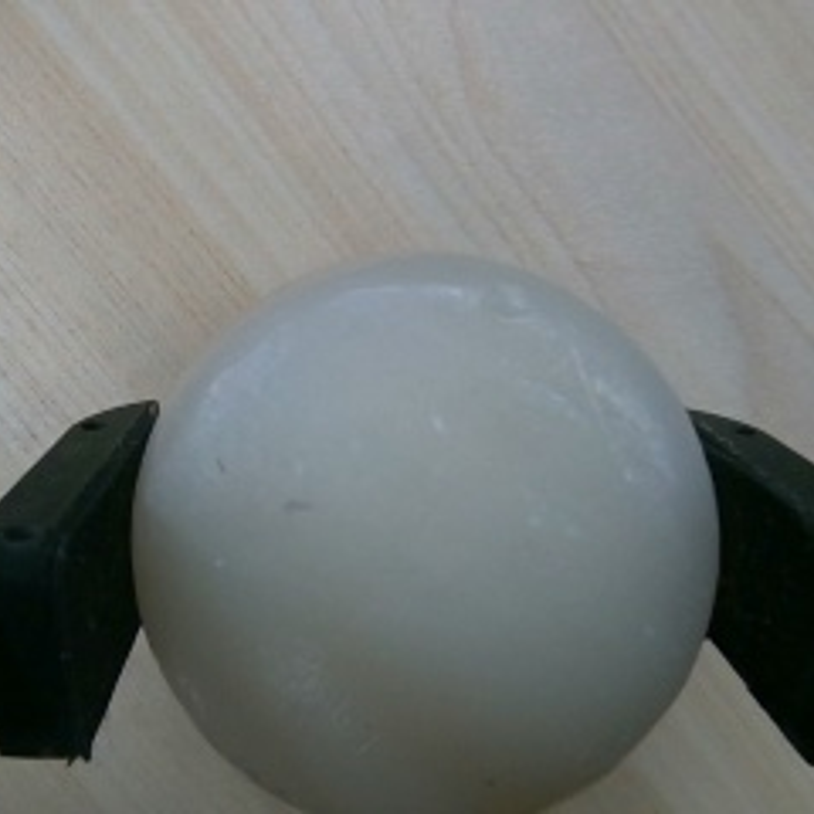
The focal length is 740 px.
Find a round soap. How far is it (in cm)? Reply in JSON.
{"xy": [425, 510], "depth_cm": 7.2}
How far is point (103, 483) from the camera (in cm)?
7.8
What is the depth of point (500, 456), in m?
0.07
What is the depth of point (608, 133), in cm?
13.0
